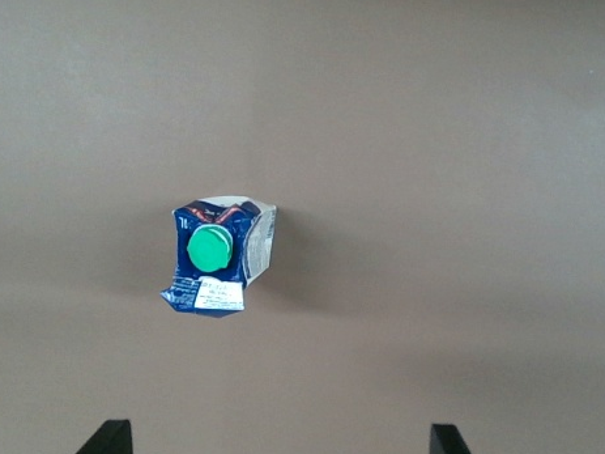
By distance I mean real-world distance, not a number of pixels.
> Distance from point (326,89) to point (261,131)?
The vector from point (261,131) to point (326,89) has a length of 3.2 inches.
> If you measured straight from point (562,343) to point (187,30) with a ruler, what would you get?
The segment joining point (562,343) and point (187,30) has a length of 21.4 inches.
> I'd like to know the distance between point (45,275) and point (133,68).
The estimated distance from point (133,68) to point (45,275) is 9.9 inches.
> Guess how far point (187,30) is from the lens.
In camera coordinates, point (187,30) has a depth of 21.4 inches.
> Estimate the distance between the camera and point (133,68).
By my estimate, point (133,68) is 21.6 inches from the camera.
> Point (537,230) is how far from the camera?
From the lens, point (537,230) is about 21.9 inches away.
